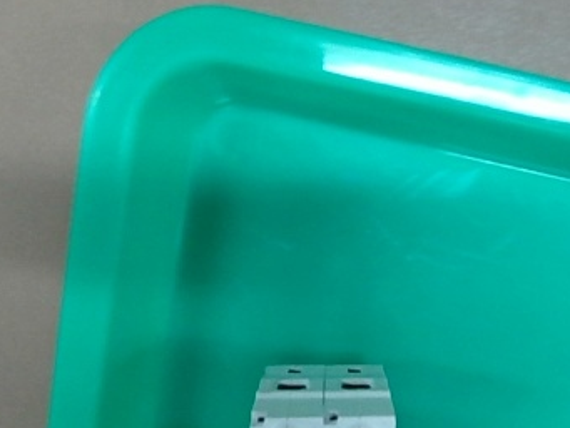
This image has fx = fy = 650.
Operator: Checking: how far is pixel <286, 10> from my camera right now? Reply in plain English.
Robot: 20.6 cm.
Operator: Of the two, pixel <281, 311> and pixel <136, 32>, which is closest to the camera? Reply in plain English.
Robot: Pixel <136, 32>, by the look of it.
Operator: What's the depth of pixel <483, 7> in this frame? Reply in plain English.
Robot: That's 19.8 cm.
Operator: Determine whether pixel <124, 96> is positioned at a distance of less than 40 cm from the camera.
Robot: yes
